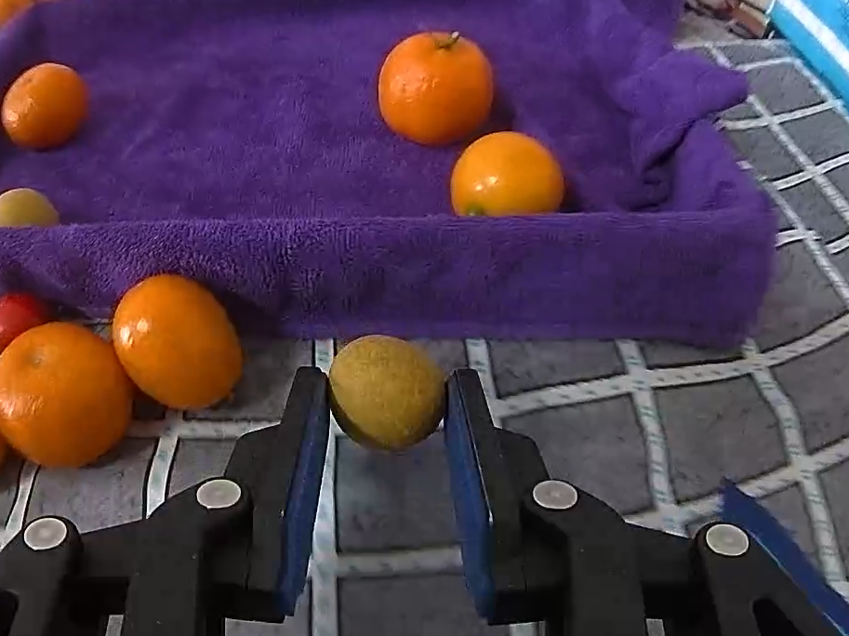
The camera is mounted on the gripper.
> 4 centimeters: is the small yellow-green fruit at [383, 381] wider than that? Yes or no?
no
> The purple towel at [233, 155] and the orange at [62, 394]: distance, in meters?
0.118
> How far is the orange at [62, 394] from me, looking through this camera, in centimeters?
11.9
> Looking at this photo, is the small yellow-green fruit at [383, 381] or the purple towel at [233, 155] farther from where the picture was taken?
purple towel
